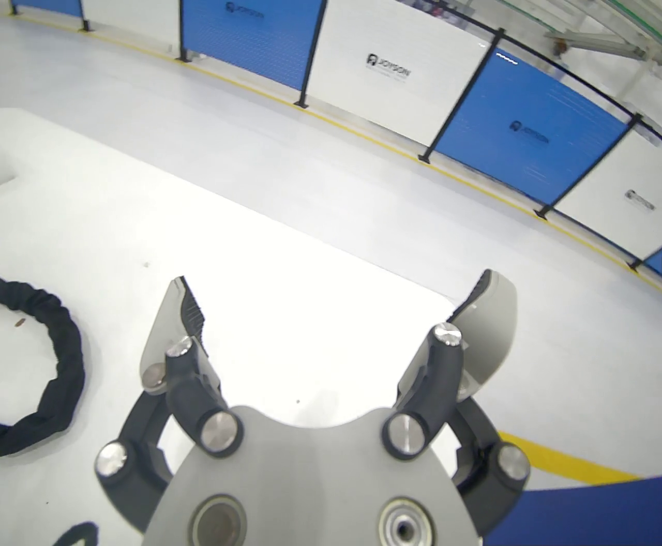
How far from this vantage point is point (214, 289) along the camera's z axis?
0.324 meters

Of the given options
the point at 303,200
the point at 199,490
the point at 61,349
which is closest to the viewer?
the point at 199,490

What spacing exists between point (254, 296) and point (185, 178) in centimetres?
133.2

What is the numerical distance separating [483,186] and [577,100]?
100.6cm

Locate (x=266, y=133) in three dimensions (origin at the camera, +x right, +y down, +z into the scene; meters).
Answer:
(-0.441, -1.043, 1.951)

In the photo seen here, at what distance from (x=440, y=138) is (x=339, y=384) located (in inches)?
108.08

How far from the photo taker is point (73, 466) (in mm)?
180

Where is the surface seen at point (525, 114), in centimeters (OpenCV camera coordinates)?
(181.6, -133.8, 203.5)

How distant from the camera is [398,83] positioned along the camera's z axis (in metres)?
2.162

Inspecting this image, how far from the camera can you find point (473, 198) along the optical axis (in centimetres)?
227.8

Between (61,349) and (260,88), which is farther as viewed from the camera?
(260,88)

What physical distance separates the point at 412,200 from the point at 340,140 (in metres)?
0.902

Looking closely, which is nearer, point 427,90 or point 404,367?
point 404,367

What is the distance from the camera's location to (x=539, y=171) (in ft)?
7.564

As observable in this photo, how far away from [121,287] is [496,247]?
2228 mm

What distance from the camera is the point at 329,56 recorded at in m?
2.176

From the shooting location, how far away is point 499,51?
182.0cm

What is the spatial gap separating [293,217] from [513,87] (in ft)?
7.405

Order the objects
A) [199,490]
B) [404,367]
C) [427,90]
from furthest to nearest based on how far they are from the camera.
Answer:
[427,90] > [404,367] > [199,490]

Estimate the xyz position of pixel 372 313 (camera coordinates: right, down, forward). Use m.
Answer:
(0.075, 0.074, 0.373)

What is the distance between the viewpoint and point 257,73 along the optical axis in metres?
2.460

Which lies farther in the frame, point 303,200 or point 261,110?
point 261,110

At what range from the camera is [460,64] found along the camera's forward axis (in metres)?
1.946
